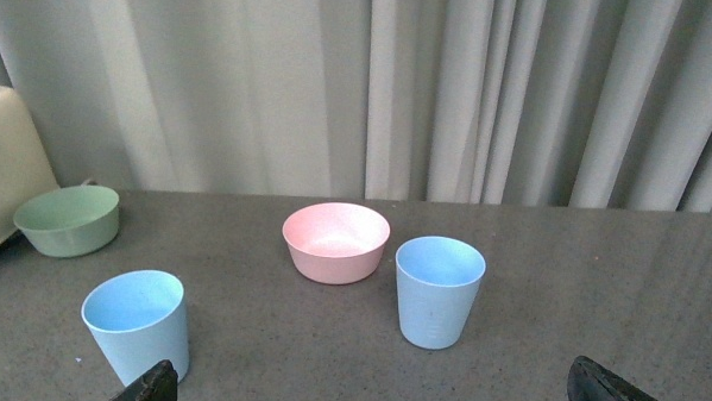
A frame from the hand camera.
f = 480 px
Fingertips to the cup near <441, 270>: how far?
(1) 27.7 inches (2) 14.6 inches (3) 52.4 inches
=> 2
